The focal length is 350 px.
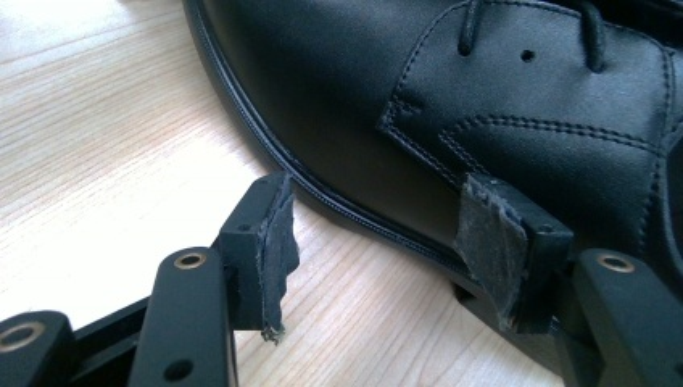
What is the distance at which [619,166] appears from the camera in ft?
0.29

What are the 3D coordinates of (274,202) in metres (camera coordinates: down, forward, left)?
(0.002, 0.087, 0.017)

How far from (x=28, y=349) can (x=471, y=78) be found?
115 mm

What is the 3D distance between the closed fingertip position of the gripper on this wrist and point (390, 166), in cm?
1.6

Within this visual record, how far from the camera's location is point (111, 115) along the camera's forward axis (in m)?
0.15

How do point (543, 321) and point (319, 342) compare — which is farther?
point (319, 342)

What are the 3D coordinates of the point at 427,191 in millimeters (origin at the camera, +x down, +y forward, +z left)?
(-1, 101, -25)

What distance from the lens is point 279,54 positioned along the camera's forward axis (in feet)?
0.42

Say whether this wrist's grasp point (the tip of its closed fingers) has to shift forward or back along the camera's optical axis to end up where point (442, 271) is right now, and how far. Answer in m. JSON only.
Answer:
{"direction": "forward", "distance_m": 0.022}

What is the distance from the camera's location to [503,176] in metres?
0.09

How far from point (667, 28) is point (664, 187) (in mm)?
42

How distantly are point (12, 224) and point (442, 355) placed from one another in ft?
0.57

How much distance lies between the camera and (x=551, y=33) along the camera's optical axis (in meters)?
0.10

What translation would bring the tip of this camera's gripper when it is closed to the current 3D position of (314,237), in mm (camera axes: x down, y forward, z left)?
(17, 41, 22)

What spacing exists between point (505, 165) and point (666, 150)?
39mm

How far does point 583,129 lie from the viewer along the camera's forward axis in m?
0.09

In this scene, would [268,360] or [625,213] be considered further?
[268,360]

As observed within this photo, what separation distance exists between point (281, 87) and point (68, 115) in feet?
0.30

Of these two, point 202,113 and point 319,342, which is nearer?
point 319,342

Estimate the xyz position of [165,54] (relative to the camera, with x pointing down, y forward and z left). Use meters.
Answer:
(-0.067, 0.167, 0.085)

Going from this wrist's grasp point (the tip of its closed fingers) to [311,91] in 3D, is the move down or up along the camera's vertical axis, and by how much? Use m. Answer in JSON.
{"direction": "up", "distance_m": 0.039}

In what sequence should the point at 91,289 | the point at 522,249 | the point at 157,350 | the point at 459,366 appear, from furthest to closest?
the point at 459,366
the point at 91,289
the point at 522,249
the point at 157,350

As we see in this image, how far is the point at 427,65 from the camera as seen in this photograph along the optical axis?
0.354ft

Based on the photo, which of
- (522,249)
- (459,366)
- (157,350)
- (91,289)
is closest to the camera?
(157,350)

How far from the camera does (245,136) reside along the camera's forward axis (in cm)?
15.9

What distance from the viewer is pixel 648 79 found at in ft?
0.29

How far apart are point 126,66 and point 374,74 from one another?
12.0 centimetres
